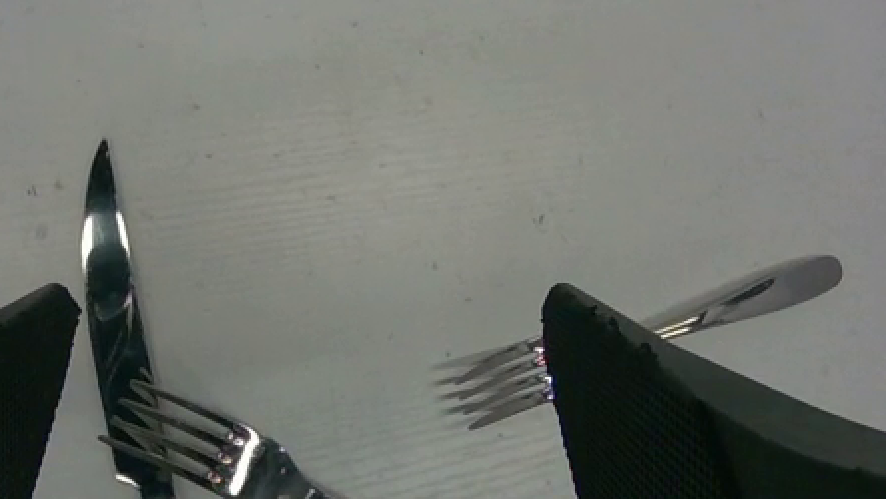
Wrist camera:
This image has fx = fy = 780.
Input: Distance of the knife at <108, 310> from the gripper fingertips (inches)? Leave out the unit.
Output: 5.1
Input: What's the forward offset of the pink fork at <290, 492> from the fingertips along the tool axis (inches)? Leave out the unit.
Output: 0.9
Input: aligned with the pink fork at <290, 492> within 2 inches?
Output: no
